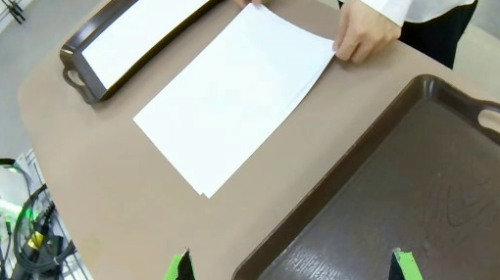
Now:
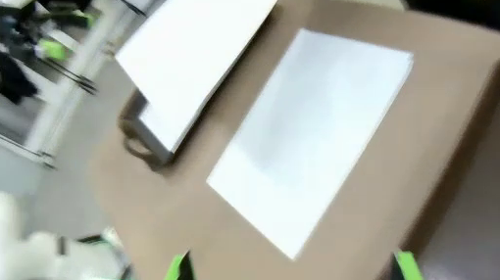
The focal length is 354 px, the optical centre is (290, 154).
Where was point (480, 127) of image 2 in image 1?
[390, 122]
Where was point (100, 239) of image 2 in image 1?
[14, 162]
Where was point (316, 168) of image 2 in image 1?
[243, 127]
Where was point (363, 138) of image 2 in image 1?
[289, 110]
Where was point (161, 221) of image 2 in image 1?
[84, 151]
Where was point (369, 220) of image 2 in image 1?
[281, 178]
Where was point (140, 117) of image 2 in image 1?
[82, 52]
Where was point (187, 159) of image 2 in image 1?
[122, 97]
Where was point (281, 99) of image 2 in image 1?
[223, 63]
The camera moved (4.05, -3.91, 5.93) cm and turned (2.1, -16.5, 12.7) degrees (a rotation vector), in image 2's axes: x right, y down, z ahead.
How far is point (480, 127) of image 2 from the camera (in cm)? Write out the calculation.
In image 1: (390, 122)
Lens distortion: too large to triangulate
Estimated depth ≈ 33.6 cm
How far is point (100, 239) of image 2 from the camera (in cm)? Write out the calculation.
In image 1: (14, 162)
Lens distortion: too large to triangulate
Estimated depth ≈ 86.4 cm
